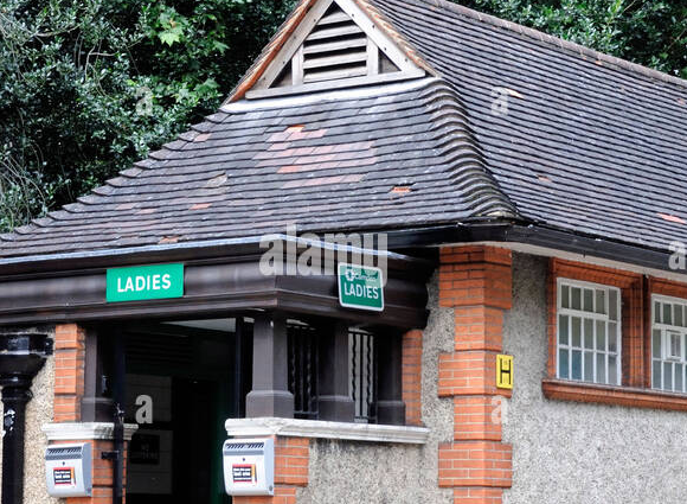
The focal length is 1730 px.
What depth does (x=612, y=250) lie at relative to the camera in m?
14.4

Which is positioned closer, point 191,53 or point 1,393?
point 1,393

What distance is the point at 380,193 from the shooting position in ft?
47.1

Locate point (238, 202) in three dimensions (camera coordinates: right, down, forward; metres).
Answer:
(-0.91, -0.43, 15.00)

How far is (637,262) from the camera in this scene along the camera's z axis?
14.8 meters

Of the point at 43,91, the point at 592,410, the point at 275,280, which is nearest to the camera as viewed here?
the point at 275,280

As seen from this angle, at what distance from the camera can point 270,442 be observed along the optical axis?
12.3 metres

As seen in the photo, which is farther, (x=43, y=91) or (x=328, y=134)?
(x=43, y=91)

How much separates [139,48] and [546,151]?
320 inches

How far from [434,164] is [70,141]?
851 cm

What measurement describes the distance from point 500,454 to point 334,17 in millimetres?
5021

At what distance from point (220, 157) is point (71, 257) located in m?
3.27

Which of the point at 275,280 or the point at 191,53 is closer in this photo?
the point at 275,280

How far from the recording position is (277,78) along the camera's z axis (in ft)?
55.8

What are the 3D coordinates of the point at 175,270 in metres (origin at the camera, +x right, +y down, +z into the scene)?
(-1.24, 0.14, 12.77)

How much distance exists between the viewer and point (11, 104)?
2115 centimetres

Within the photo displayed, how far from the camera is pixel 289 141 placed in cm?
1599

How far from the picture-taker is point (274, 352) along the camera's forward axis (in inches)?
494

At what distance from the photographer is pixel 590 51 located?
66.1ft

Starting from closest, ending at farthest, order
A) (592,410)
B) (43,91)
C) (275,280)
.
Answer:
(275,280)
(592,410)
(43,91)

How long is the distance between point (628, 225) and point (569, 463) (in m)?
2.27

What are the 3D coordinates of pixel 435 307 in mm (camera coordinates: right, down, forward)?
(739, 449, 13924)

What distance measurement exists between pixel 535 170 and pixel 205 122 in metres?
3.55
